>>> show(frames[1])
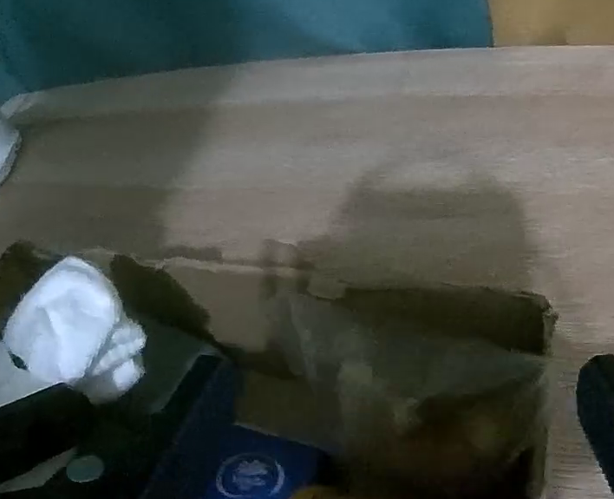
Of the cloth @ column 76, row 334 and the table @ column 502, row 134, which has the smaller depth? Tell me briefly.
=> The cloth, by the look of it.
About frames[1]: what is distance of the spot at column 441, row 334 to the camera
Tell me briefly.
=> 15.8 cm.
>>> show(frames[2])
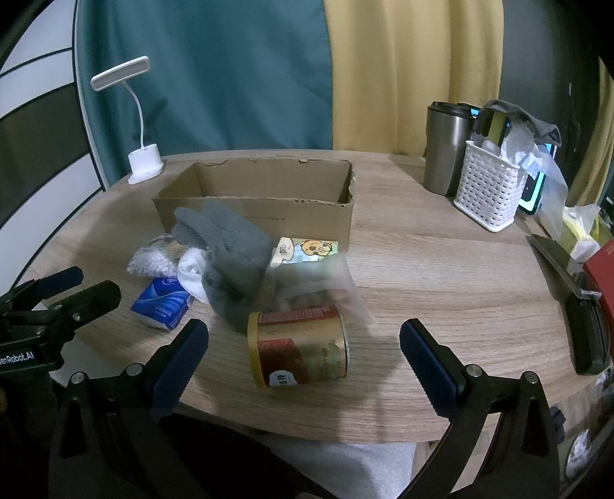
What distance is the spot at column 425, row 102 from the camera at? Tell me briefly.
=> Roughly 44.2 cm.
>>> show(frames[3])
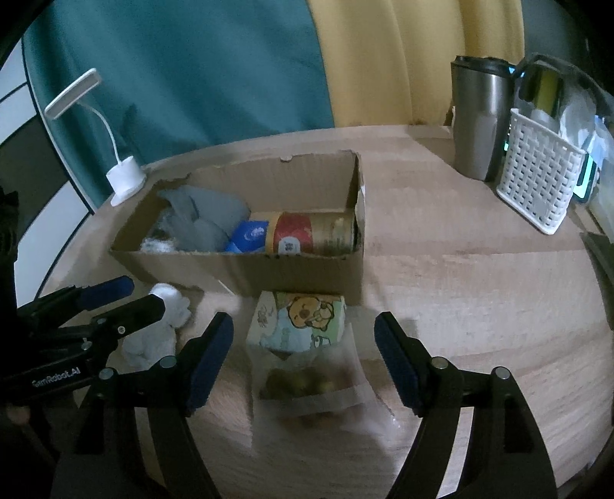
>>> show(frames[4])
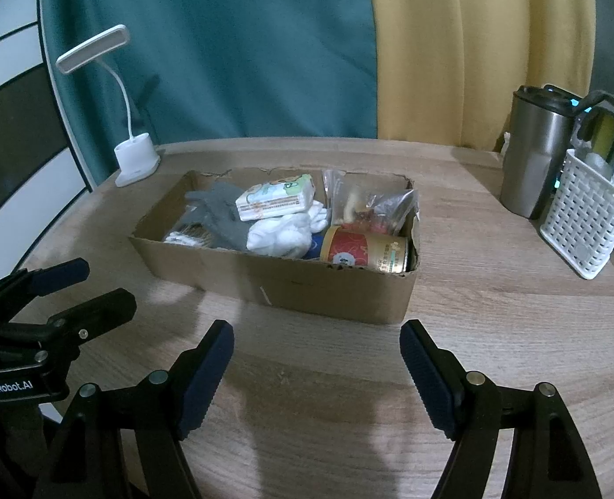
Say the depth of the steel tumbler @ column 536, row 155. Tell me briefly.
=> Roughly 21.6 cm.
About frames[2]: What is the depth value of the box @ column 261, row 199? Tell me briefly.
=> That's 23.3 cm.
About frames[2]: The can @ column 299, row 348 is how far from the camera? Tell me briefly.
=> Its depth is about 13.3 cm.
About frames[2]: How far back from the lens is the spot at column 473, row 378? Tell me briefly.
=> I'd estimate 5.6 cm.
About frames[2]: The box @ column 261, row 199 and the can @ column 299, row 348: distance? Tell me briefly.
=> Just about 15.3 cm.
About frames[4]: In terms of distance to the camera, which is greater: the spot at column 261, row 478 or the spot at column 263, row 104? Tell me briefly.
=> The spot at column 263, row 104 is farther.
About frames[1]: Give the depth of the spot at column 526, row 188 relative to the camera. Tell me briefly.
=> The depth is 26.6 cm.
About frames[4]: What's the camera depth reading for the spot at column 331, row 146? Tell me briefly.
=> The camera is 47.8 cm from the spot at column 331, row 146.
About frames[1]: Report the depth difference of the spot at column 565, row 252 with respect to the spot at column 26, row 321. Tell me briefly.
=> 7.2 cm farther.
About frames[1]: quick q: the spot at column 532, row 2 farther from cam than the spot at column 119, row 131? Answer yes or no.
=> no
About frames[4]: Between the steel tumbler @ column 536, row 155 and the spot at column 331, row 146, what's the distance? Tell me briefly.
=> They're about 35.3 cm apart.
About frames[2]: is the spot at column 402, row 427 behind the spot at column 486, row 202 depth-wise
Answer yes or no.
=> no
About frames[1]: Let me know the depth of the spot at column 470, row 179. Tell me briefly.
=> It's 28.4 cm away.
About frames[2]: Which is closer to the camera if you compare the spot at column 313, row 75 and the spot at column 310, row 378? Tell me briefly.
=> The spot at column 310, row 378.
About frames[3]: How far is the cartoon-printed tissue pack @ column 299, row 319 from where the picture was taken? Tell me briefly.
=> Looks like 15.4 cm.
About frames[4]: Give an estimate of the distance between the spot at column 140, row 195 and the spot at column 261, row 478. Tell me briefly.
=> The distance is about 48.1 cm.
